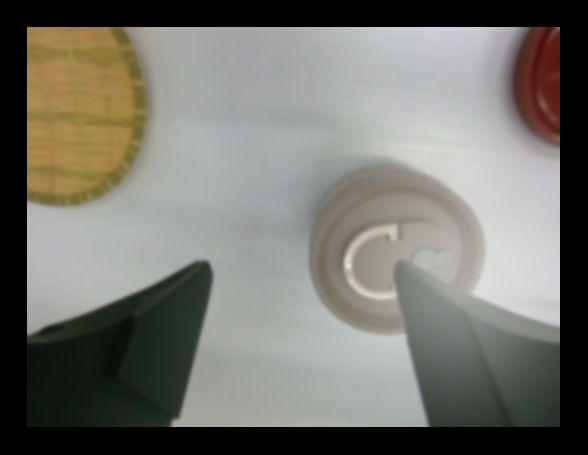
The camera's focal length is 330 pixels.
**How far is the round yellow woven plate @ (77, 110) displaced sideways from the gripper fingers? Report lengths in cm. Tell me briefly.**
Probably 17.8 centimetres left.

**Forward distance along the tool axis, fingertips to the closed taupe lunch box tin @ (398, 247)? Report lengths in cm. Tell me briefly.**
Looks like 4.6 centimetres.

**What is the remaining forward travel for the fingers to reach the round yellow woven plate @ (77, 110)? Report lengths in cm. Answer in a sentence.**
It's 15.2 centimetres.

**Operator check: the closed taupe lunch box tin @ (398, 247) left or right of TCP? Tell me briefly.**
Right, no doubt.

